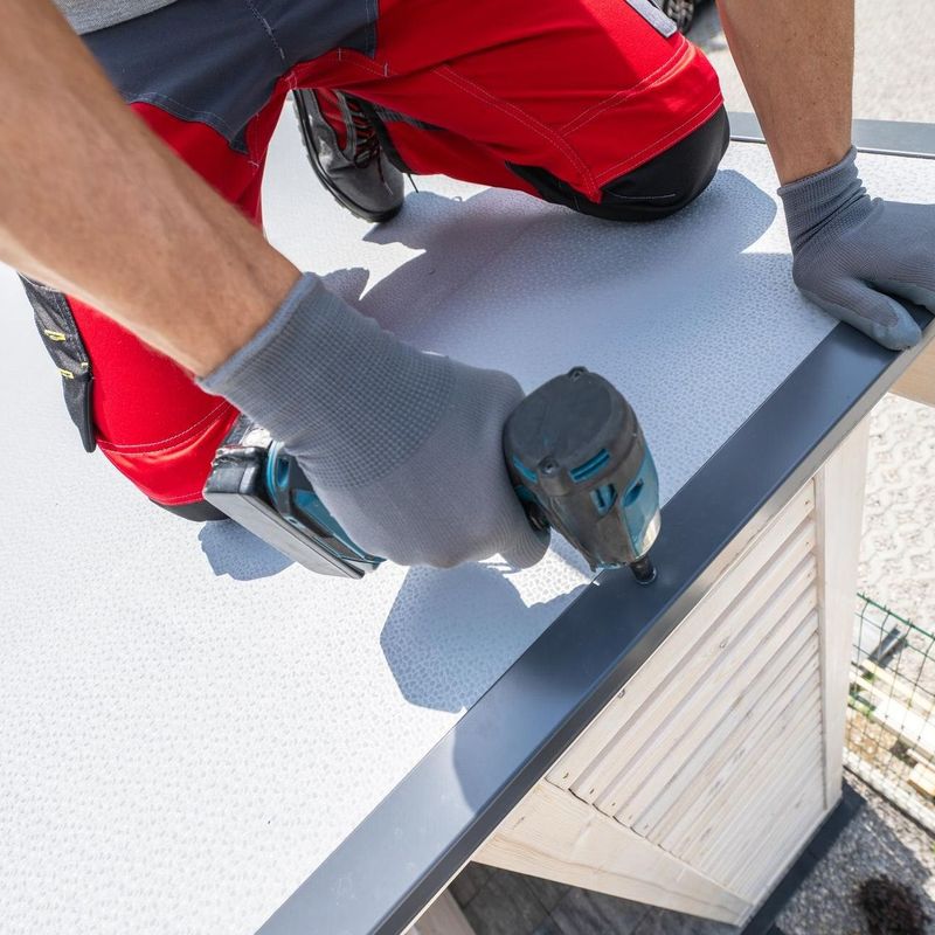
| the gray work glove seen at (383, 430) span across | 9.0 cm |
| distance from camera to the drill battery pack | 45.8 cm |
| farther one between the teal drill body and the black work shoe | the black work shoe |
